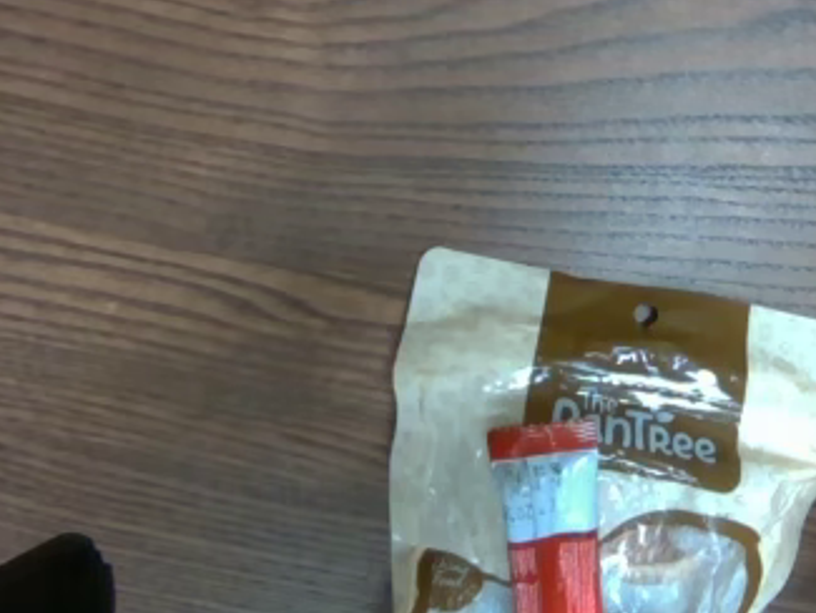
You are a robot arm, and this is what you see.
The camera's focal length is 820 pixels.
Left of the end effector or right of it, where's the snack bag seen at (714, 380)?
right
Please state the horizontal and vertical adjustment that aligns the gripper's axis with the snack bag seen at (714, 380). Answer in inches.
2.4 inches right, 2.8 inches down
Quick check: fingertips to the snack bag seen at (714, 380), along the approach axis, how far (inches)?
6.1 inches
